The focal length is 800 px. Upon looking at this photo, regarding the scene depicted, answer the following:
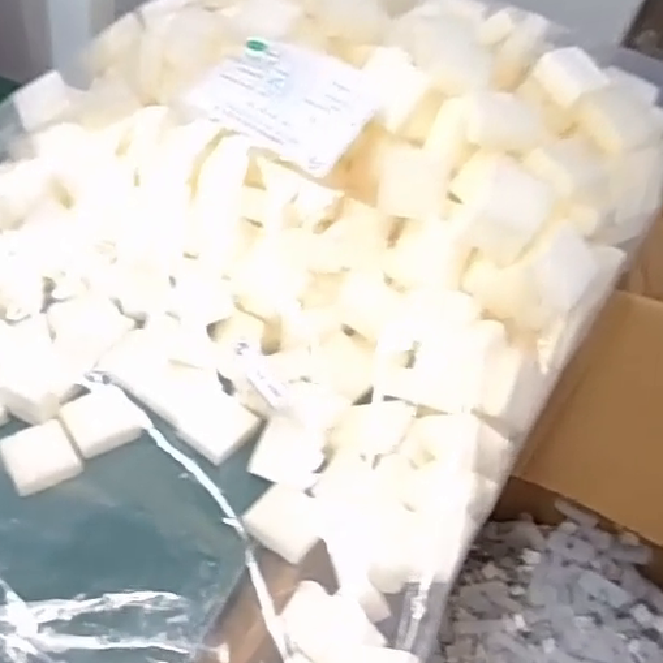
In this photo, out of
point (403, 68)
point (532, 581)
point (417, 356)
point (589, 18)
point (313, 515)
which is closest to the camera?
point (313, 515)

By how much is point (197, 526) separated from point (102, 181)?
242mm

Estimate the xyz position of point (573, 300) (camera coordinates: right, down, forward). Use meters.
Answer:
(0.137, -0.013, 0.515)

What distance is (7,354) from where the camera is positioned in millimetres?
485

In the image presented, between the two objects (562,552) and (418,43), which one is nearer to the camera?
(418,43)

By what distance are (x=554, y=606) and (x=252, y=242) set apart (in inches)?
18.73

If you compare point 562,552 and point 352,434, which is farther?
point 562,552

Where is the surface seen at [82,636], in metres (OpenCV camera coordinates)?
(-0.132, 0.163, 0.392)

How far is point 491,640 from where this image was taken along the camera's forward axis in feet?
2.33

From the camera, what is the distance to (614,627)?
0.78 meters

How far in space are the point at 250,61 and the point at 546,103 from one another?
0.662 feet

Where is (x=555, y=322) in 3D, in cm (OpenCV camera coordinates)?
(12.7, 0.0, 51.1)

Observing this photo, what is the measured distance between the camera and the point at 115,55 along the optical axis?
1.999 ft

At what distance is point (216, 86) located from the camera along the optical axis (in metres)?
0.52

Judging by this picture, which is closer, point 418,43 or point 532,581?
point 418,43

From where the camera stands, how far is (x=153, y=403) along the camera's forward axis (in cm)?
49.4

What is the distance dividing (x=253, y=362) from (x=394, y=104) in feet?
0.64

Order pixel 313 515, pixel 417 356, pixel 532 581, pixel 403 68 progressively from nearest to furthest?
pixel 313 515 → pixel 417 356 → pixel 403 68 → pixel 532 581

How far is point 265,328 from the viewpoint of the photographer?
1.726 feet

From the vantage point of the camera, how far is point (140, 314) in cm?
54.1

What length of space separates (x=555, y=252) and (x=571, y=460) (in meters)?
0.25

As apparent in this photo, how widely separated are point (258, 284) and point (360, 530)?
175 millimetres

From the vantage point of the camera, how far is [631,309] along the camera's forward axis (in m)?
0.66
